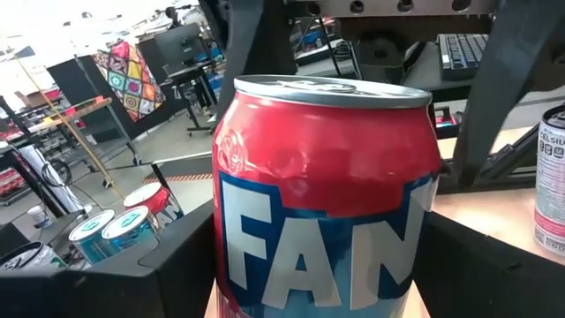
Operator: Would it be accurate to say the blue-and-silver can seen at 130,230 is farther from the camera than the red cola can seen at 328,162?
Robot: Yes
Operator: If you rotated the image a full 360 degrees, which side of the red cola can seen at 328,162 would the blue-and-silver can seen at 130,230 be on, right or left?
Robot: Left
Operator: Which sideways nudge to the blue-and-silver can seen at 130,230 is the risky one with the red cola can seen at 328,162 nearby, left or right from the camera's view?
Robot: Right
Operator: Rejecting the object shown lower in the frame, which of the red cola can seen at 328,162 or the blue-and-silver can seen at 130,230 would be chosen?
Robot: The red cola can
